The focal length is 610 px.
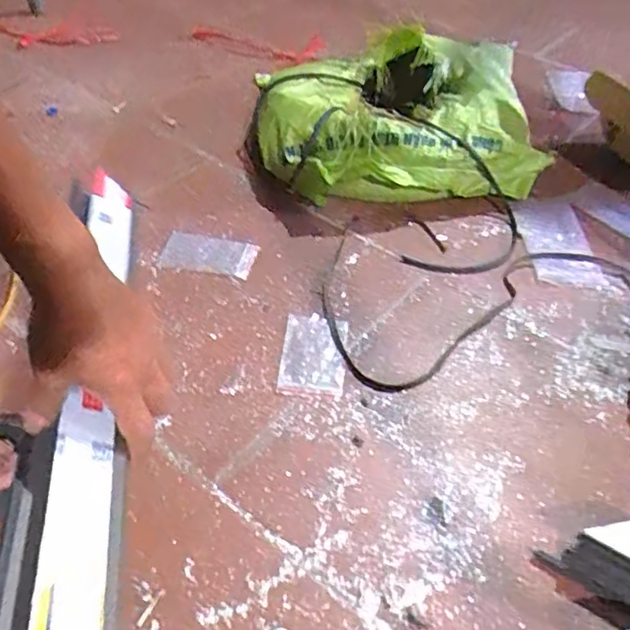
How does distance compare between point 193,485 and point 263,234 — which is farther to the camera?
point 263,234

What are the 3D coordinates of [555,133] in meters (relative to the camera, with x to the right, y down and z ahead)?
(0.443, -0.334, 1.123)

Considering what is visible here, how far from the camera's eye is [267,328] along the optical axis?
2.340 feet

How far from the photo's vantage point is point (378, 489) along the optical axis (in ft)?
1.886

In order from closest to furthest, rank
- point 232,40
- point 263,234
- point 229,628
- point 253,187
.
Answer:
point 229,628
point 263,234
point 253,187
point 232,40

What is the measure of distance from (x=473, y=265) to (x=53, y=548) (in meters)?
0.616

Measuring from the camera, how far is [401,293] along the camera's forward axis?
0.768m

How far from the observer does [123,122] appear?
102.8cm

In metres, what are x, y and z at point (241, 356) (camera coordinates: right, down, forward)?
(-0.082, 0.046, 0.681)

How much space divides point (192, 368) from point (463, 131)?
0.504 m

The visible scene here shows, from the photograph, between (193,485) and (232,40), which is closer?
(193,485)

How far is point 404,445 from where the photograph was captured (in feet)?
2.011

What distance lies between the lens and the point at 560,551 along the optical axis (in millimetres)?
537

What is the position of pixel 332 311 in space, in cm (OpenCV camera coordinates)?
(2.1, -0.4, 73.5)

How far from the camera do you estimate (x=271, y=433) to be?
61.2cm

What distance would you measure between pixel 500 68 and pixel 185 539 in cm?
83.3

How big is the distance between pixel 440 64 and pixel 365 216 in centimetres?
25.8

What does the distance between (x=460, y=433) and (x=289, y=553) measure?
21.6 cm

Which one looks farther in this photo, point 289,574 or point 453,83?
point 453,83

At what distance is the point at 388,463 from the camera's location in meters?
0.596

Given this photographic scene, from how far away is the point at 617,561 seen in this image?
1.675 ft

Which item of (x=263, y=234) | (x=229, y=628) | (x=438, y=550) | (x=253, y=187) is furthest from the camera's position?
(x=253, y=187)

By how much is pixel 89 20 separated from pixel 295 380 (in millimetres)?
1193
